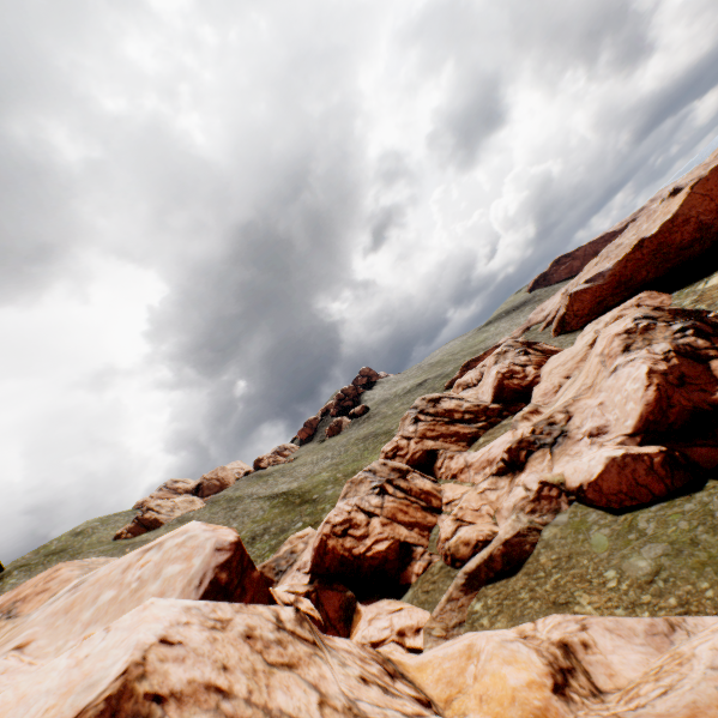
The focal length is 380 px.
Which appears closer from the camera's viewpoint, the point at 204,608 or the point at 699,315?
the point at 204,608

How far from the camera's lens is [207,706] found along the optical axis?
6.23 m

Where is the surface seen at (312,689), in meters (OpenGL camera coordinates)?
(-0.95, -6.74, -7.59)

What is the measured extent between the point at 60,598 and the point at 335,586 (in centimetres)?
1904

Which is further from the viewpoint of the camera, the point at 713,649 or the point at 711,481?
the point at 711,481

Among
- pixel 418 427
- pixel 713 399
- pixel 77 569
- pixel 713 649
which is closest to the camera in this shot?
pixel 713 649

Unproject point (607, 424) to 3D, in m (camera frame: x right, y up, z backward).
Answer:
(18.20, -4.92, -28.10)

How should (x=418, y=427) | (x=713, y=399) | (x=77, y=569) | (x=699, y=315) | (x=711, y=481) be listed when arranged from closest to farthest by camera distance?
1. (x=77, y=569)
2. (x=711, y=481)
3. (x=713, y=399)
4. (x=699, y=315)
5. (x=418, y=427)

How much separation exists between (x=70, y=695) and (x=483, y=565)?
23603 mm

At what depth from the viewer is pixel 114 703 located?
18.9 ft

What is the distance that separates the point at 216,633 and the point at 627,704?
11.1m

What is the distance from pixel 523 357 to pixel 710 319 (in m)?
24.5

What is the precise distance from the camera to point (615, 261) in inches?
2285

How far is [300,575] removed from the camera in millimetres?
31487

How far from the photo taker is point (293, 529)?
51175 millimetres

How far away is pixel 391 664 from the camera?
12.5m

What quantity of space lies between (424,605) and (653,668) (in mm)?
16527

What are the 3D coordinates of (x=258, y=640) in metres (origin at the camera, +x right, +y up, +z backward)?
(-2.24, -6.27, -8.32)

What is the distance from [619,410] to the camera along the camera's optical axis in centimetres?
2721

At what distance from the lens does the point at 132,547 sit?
6882 centimetres

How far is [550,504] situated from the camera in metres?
26.3

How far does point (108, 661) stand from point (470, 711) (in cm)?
981
